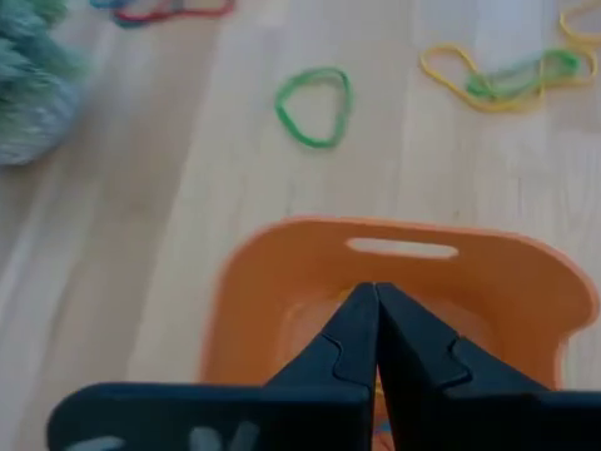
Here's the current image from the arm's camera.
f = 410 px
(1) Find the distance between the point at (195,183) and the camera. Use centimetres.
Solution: around 26.5 cm
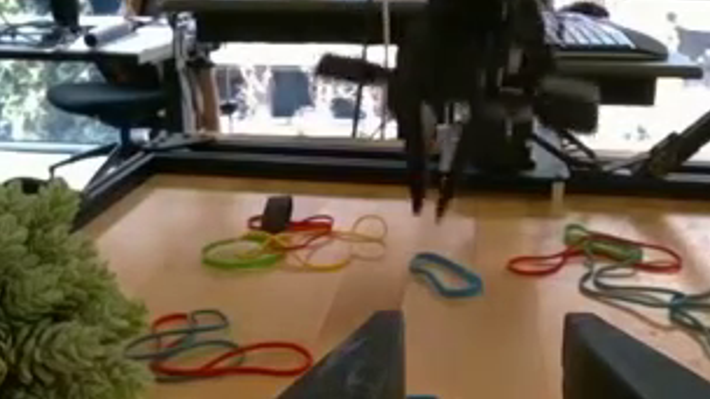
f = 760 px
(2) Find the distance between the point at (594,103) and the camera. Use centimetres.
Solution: around 46.9 cm
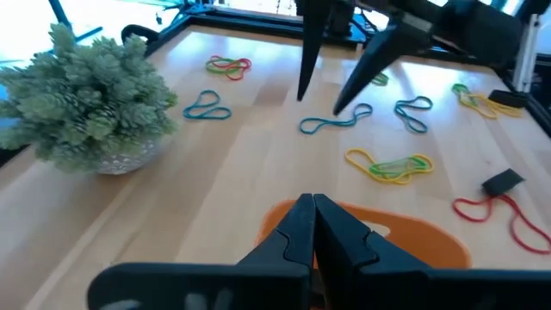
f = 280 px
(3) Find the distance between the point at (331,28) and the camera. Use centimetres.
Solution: around 63.9 cm
